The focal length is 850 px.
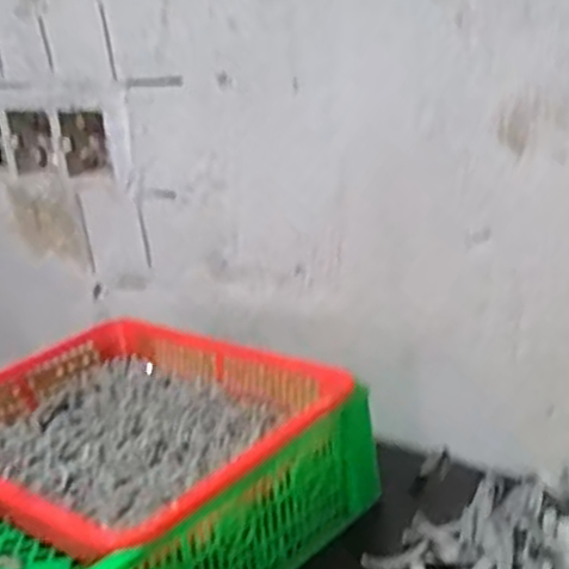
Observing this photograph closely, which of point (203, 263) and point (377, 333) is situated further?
point (203, 263)

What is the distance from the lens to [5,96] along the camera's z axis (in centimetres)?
96.8

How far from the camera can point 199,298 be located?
0.875 metres

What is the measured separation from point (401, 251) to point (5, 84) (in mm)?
510

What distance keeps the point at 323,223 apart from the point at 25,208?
0.402 metres

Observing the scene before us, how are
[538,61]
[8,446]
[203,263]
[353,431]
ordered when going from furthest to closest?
[203,263]
[8,446]
[353,431]
[538,61]

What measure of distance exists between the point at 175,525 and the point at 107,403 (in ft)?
0.813

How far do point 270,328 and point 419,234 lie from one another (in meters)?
0.221

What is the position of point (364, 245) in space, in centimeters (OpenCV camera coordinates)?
(6.8, -3.3, 71.2)

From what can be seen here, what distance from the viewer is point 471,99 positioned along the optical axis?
0.608m

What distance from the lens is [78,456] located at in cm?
70.2

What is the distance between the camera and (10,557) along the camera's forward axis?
0.647 meters

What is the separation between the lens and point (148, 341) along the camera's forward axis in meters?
0.801

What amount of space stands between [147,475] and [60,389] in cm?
14.7

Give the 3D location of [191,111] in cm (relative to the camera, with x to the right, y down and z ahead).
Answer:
(-8.2, -15.6, 79.0)

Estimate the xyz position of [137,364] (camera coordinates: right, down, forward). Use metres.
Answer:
(-0.128, 0.072, 0.777)

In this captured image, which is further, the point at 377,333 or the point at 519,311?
the point at 377,333

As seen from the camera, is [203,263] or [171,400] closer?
[171,400]

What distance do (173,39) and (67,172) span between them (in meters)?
0.251

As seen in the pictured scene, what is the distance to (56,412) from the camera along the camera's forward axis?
74.7 centimetres

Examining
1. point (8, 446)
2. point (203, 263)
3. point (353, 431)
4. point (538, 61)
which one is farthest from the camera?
point (203, 263)

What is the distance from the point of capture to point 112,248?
92.6 centimetres

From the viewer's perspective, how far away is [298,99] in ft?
2.344
